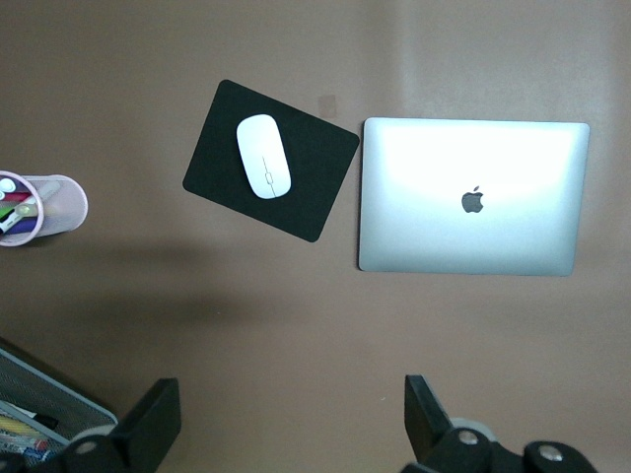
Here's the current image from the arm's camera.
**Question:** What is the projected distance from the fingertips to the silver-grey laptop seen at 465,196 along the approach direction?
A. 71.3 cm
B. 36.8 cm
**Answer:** B

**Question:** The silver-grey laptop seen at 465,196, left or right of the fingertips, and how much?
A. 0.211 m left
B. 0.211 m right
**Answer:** B

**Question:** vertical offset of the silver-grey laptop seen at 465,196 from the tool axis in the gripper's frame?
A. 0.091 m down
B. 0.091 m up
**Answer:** B

